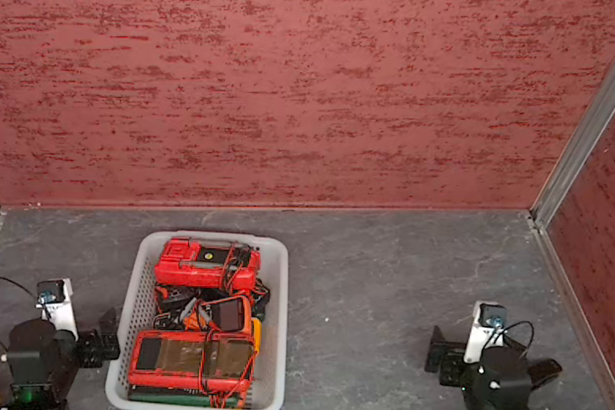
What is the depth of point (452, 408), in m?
0.96
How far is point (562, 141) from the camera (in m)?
1.13
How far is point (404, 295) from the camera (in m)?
1.10
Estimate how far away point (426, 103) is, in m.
1.07
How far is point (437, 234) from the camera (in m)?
1.20
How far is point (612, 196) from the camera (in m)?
1.05
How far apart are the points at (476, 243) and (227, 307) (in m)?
0.57
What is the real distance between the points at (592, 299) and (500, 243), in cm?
19.5
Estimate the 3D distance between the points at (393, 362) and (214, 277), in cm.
34.5
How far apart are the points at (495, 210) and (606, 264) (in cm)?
25.1
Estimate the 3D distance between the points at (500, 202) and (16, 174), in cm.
103.4
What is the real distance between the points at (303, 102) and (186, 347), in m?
0.50
